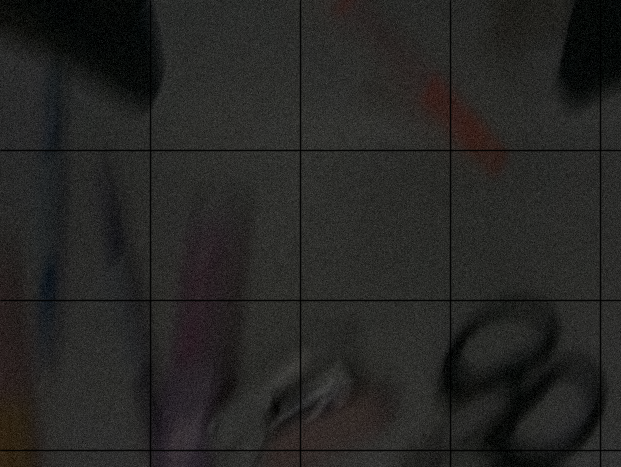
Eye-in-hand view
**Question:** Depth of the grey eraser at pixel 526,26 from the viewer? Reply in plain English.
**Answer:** Seen from the camera, the grey eraser at pixel 526,26 lies at a depth of 0.261 m.

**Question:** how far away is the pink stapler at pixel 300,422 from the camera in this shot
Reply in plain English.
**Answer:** The camera sees the pink stapler at pixel 300,422 at a depth of 0.259 m.

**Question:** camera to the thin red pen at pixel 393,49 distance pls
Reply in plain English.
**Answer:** Looking through the camera, the thin red pen at pixel 393,49 is about 0.279 m away.

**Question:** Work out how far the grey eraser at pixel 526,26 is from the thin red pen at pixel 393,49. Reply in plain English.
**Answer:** The vector from the grey eraser at pixel 526,26 to the thin red pen at pixel 393,49 has a length of 0.054 m.

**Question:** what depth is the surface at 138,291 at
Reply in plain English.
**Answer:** The range from the camera to the surface at 138,291 is 0.300 m.

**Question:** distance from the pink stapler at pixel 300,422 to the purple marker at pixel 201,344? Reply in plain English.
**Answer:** As the crow flies, the pink stapler at pixel 300,422 to the purple marker at pixel 201,344 is 0.051 m.

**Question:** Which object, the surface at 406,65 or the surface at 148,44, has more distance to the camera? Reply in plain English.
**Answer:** Of the surface at 406,65 and the surface at 148,44, the more distant from the viewpoint is the surface at 406,65.

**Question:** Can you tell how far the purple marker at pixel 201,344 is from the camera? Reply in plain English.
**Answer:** The purple marker at pixel 201,344 sits 0.278 m from the camera.

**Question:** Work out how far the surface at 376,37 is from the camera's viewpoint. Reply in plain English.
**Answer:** The camera's distance to the surface at 376,37 comes out to 0.281 m.

